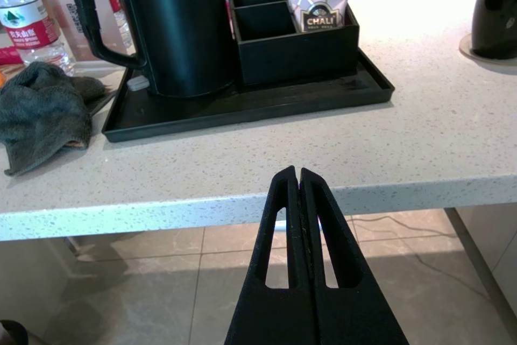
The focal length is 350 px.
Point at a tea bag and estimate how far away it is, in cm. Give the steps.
Pixel: (323, 18)
Opposite edges: (295, 16), (344, 16)
Apparent size = 344 - 295 = 49 px
Physical size: about 6.8 cm
Distance = focal length * physical size / apparent size = 350 * 6.8 / 49 = 48.6 cm
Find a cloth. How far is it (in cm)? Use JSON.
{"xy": [36, 119], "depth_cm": 44.5}
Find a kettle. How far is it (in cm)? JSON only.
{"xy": [184, 57], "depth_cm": 44.3}
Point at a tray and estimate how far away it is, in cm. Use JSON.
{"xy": [144, 116], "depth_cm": 45.6}
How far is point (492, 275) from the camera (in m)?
1.11
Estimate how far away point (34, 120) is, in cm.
44.5
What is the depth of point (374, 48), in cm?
55.2
